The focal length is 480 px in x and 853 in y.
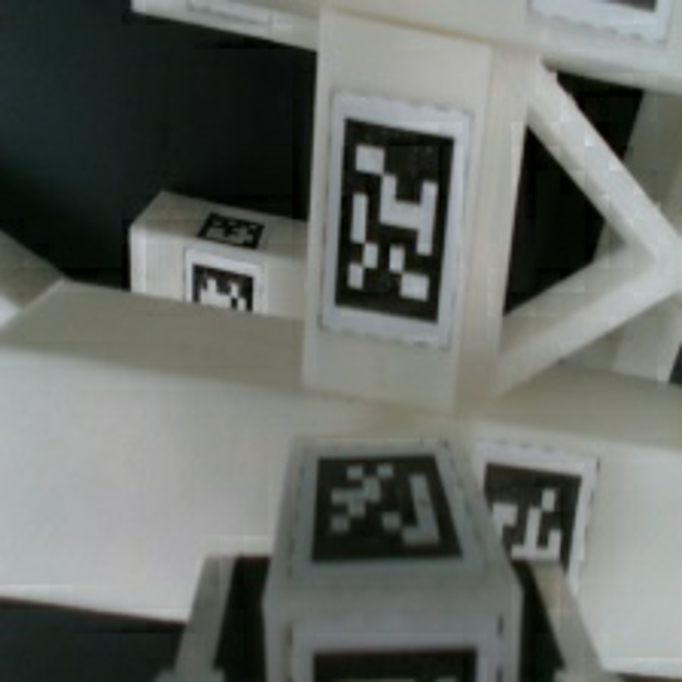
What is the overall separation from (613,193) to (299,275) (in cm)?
9.4

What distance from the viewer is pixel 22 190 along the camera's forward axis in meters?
0.183

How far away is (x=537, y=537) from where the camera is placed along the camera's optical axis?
0.101 m

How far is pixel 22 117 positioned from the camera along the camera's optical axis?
179mm

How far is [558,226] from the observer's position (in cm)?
18.8

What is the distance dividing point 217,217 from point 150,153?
3.2 centimetres

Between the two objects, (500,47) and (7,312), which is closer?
(500,47)

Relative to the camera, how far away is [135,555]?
9.6 cm

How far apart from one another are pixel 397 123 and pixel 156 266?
99 mm

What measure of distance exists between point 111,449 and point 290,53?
11.4 centimetres

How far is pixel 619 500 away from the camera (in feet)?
0.330

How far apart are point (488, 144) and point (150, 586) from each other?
0.084 m

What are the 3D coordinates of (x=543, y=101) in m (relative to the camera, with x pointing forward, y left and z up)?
(0.096, -0.039, 0.026)

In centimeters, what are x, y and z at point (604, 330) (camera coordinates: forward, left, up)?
(10.6, -5.7, 0.1)

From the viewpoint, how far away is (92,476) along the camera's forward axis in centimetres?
9.3

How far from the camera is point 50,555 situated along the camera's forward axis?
95 mm

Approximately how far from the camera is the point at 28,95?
0.178 meters

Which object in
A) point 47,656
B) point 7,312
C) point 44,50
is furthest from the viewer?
point 47,656

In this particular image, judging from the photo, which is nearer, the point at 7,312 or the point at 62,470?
the point at 62,470

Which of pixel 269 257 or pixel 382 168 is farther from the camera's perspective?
pixel 269 257

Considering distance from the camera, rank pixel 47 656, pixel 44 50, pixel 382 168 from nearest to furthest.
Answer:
pixel 382 168
pixel 44 50
pixel 47 656

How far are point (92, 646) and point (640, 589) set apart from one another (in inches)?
8.30

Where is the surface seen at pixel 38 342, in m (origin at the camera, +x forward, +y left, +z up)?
(0.091, 0.058, -0.001)
